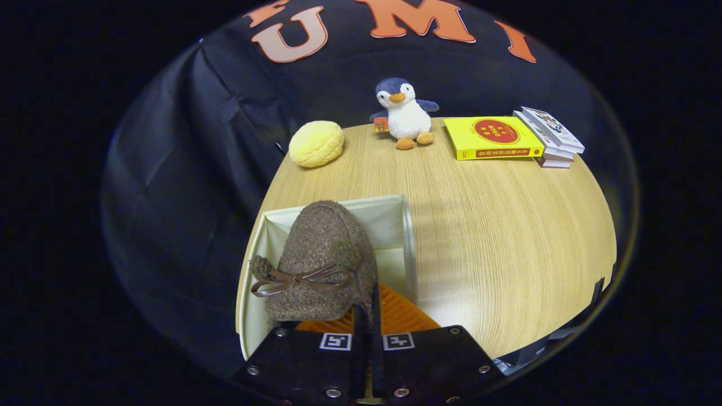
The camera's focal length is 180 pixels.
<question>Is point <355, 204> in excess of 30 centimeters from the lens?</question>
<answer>No</answer>
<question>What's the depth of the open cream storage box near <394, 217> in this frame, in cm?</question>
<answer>Roughly 20.9 centimeters</answer>
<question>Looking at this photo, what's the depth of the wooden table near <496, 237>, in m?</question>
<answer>Roughly 0.282 meters</answer>
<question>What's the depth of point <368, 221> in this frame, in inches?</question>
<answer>Roughly 8.5 inches</answer>
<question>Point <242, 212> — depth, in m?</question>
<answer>Roughly 0.756 meters</answer>
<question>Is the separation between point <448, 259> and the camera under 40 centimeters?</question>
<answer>Yes</answer>
